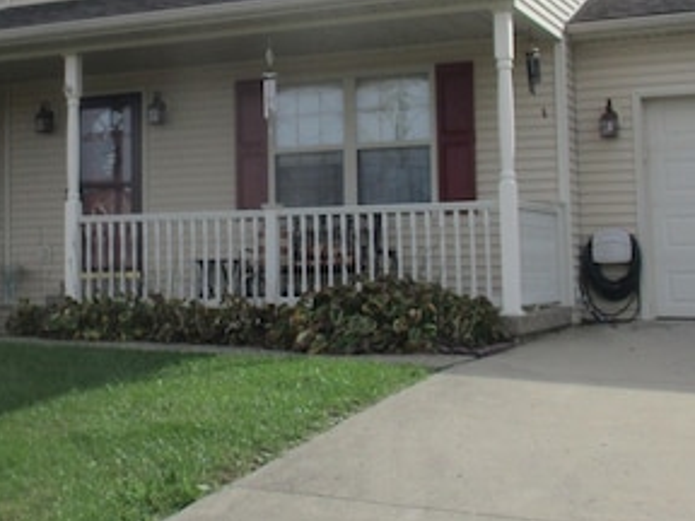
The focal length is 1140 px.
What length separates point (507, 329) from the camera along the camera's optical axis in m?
9.05

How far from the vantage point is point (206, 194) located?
11.8 m

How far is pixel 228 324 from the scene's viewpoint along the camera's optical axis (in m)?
9.32

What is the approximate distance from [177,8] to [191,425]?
5.22 meters

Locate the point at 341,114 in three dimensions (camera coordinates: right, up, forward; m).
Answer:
(-0.06, 1.44, 11.23)

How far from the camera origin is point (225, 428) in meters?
5.69

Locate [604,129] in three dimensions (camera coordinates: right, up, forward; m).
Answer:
(2.39, 1.25, 10.92)

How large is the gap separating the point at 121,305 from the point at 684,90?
549cm

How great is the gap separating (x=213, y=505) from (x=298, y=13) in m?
5.67

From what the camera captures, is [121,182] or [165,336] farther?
[121,182]

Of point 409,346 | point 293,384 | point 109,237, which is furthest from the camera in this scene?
point 109,237

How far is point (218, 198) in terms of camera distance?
38.5 feet

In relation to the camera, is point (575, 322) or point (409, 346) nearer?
point (409, 346)

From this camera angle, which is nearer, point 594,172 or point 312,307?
point 312,307

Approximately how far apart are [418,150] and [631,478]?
628 cm

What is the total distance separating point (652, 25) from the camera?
35.0ft

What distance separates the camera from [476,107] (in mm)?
10796

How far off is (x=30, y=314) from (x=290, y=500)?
20.0 feet

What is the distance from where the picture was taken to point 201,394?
6.54 m

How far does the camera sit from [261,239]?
10617mm

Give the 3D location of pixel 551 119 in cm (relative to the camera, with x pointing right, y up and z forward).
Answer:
(189, 133, 1081)

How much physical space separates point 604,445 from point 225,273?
17.4 ft

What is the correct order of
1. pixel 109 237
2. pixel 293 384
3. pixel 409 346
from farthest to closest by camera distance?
pixel 109 237, pixel 409 346, pixel 293 384
